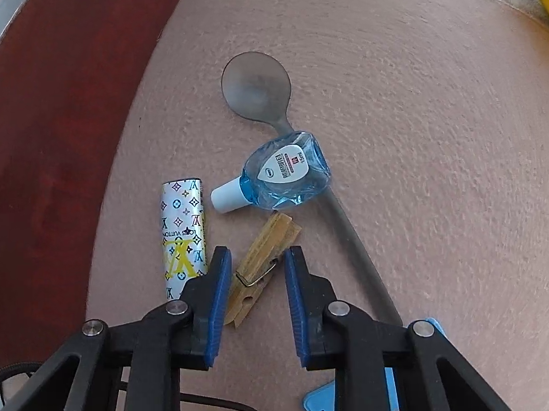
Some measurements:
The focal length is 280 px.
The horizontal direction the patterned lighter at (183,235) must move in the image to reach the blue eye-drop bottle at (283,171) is right.
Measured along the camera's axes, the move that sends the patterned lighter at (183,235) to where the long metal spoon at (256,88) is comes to 3.5 centimeters right, 7.5 centimeters up and 1.1 centimeters forward.
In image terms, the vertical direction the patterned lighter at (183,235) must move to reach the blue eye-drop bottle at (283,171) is up.
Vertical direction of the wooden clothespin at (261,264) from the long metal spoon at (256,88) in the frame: down
